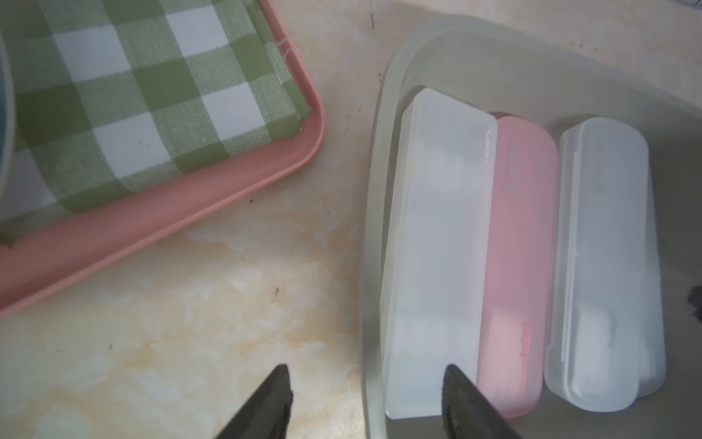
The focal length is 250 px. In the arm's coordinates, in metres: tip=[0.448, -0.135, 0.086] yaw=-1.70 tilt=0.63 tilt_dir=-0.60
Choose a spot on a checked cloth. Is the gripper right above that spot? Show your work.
Checked cloth: pixel (132, 94)
Spot straight below the gripper: (324, 319)
Offset right in the picture ≈ -0.100 m
Offset up in the picture ≈ 0.115 m
Picture right, in the arm's axes = (cos(yaw), sin(yaw)) = (cos(-1.70), sin(-1.70)) = (-0.129, -0.992)
Picture up, in the arm's axes = (-sin(yaw), cos(yaw)) = (0.992, -0.129)
Move = offset right * picture right + offset up * picture up = -0.100 * (-0.129, -0.992) + 0.115 * (0.992, -0.129) = (0.127, 0.084) m
New position = tip + move = (0.448, -0.135) + (0.127, 0.084) = (0.575, -0.051) m
Length of the move = sqrt(0.127^2 + 0.084^2) = 0.152 m
Lined up (within 0.02 m)? 0.152 >= 0.02, so no
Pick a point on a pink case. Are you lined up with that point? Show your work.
Pink case: pixel (520, 247)
Spot straight below the gripper: (324, 319)
Offset right in the picture ≈ 0.143 m
Offset up in the picture ≈ 0.045 m
Picture right, in the arm's axes = (cos(yaw), sin(yaw)) = (cos(-1.70), sin(-1.70)) = (-0.129, -0.992)
Picture up, in the arm's axes = (-sin(yaw), cos(yaw)) = (0.992, -0.129)
Move = offset right * picture right + offset up * picture up = 0.143 * (-0.129, -0.992) + 0.045 * (0.992, -0.129) = (0.026, -0.148) m
New position = tip + move = (0.448, -0.135) + (0.026, -0.148) = (0.474, -0.283) m
Length of the move = sqrt(0.026^2 + (-0.148)^2) = 0.150 m
Lined up (within 0.02 m)? 0.150 >= 0.02, so no
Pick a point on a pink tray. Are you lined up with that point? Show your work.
Pink tray: pixel (151, 228)
Spot straight below the gripper: (324, 319)
Offset right in the picture ≈ -0.096 m
Offset up in the picture ≈ 0.055 m
Picture right, in the arm's axes = (cos(yaw), sin(yaw)) = (cos(-1.70), sin(-1.70)) = (-0.129, -0.992)
Picture up, in the arm's axes = (-sin(yaw), cos(yaw)) = (0.992, -0.129)
Move = offset right * picture right + offset up * picture up = -0.096 * (-0.129, -0.992) + 0.055 * (0.992, -0.129) = (0.067, 0.088) m
New position = tip + move = (0.448, -0.135) + (0.067, 0.088) = (0.515, -0.047) m
Length of the move = sqrt(0.067^2 + 0.088^2) = 0.111 m
Lined up (within 0.02 m)? 0.111 >= 0.02, so no
